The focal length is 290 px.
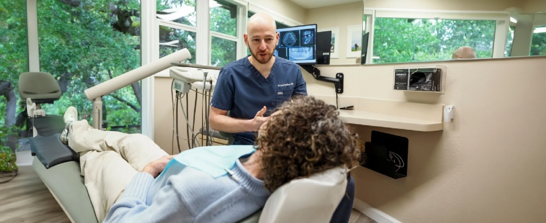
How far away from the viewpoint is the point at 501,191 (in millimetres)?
1524

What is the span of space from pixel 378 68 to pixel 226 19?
2.36 metres

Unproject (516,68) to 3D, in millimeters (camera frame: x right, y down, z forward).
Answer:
(1190, -210, 1434)

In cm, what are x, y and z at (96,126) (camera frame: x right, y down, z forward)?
(-129, 11, 214)

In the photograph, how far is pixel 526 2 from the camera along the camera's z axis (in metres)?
1.42

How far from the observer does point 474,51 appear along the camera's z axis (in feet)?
5.26

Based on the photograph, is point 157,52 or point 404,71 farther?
point 157,52

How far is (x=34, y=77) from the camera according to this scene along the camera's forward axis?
275cm

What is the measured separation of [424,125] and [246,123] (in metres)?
1.02

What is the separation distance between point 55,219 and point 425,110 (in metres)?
2.39

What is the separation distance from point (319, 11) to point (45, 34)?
9.02ft

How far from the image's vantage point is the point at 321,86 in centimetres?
261

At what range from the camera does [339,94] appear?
2.45m

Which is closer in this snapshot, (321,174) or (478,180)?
(321,174)

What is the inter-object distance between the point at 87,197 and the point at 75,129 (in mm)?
822

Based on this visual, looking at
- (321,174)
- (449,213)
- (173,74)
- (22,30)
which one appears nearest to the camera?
(321,174)

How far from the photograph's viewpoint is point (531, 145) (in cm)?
142

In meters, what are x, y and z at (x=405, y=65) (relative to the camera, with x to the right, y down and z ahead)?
(0.86, -0.30, 1.91)

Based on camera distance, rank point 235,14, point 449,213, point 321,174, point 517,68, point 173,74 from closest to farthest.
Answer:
point 321,174 → point 517,68 → point 449,213 → point 173,74 → point 235,14

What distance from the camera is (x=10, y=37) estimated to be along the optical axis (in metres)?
2.80

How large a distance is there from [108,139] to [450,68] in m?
2.08

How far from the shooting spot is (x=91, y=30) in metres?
3.22

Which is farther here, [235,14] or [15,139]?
[235,14]
